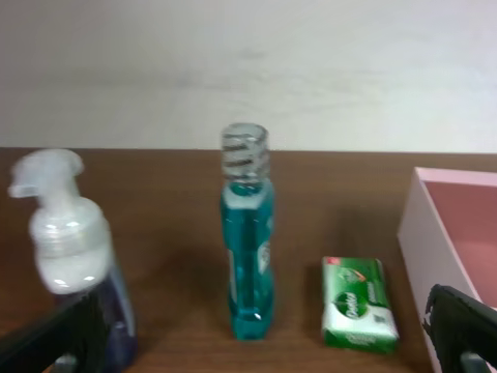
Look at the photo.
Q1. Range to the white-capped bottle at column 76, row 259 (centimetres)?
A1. 20.8 centimetres

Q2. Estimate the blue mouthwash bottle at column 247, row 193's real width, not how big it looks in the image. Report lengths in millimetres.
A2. 34 millimetres

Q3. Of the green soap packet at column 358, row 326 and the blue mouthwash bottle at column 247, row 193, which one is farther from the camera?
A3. The green soap packet

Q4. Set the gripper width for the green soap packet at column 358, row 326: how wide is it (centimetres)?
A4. 5.3 centimetres

